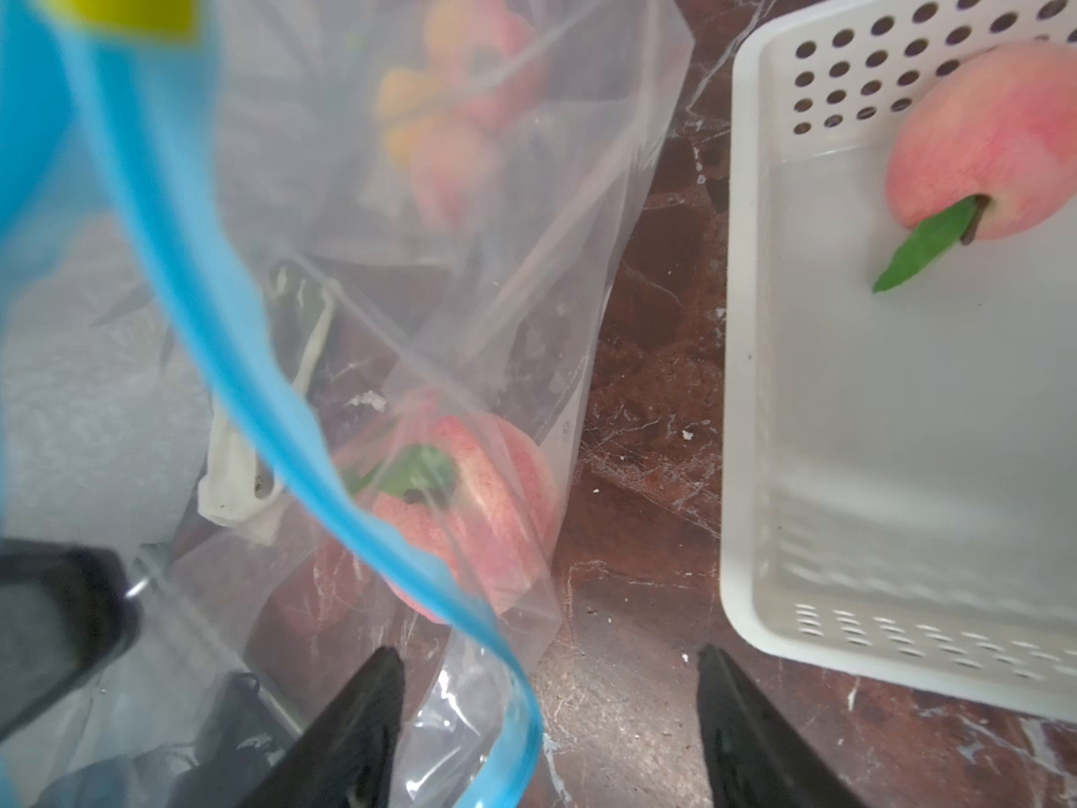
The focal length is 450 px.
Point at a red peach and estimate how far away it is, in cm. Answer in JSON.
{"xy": [1012, 132], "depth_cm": 17.8}
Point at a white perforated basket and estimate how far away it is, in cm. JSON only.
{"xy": [966, 456], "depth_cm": 21.0}
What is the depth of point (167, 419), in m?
0.51
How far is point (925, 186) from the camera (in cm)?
20.1
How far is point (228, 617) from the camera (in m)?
0.42
